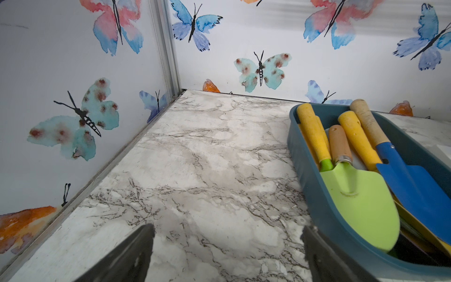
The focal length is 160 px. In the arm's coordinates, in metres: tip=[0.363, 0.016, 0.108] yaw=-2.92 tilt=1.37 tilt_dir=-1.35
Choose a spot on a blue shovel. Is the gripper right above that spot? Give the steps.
Blue shovel: at (414, 185)
Where the gripper would land: below the image
Error right in the image ≈ 0.221 m
Error up in the image ≈ 0.073 m
Image right, in the arm's axes = (cos(yaw), sin(yaw)) = (cos(-2.92), sin(-2.92)) = (-0.976, -0.220)
Image up, in the arm's axes = (-sin(yaw), cos(yaw)) = (0.220, -0.976)
Move = error right × image right + error up × image up = 0.221 × (-0.976, -0.220) + 0.073 × (0.220, -0.976) = (-0.200, -0.120) m
Target = tip + move = (0.363, 0.016) + (-0.200, -0.120) = (0.163, -0.104) m
Length of the move = √((-0.200)² + (-0.120)²) = 0.233 m
Lined up (within 0.02 m)? 0.233 ≥ 0.02, so no
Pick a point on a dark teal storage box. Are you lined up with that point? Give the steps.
Dark teal storage box: at (312, 185)
Where the gripper would land: below the image
Error right in the image ≈ 0.102 m
Error up in the image ≈ 0.075 m
Image right, in the arm's axes = (cos(yaw), sin(yaw)) = (cos(-2.92), sin(-2.92)) = (-0.976, -0.220)
Image up, in the arm's axes = (-sin(yaw), cos(yaw)) = (0.220, -0.976)
Move = error right × image right + error up × image up = 0.102 × (-0.976, -0.220) + 0.075 × (0.220, -0.976) = (-0.083, -0.096) m
Target = tip + move = (0.363, 0.016) + (-0.083, -0.096) = (0.280, -0.080) m
Length of the move = √((-0.083)² + (-0.096)²) = 0.127 m
Lined up (within 0.02 m)? 0.127 ≥ 0.02, so no
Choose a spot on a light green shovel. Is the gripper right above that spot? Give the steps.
Light green shovel: at (359, 202)
Where the gripper would land: below the image
Error right in the image ≈ 0.143 m
Error up in the image ≈ 0.053 m
Image right, in the arm's axes = (cos(yaw), sin(yaw)) = (cos(-2.92), sin(-2.92)) = (-0.976, -0.220)
Image up, in the arm's axes = (-sin(yaw), cos(yaw)) = (0.220, -0.976)
Move = error right × image right + error up × image up = 0.143 × (-0.976, -0.220) + 0.053 × (0.220, -0.976) = (-0.128, -0.083) m
Target = tip + move = (0.363, 0.016) + (-0.128, -0.083) = (0.235, -0.067) m
Length of the move = √((-0.128)² + (-0.083)²) = 0.153 m
Lined up (within 0.02 m)? 0.153 ≥ 0.02, so no
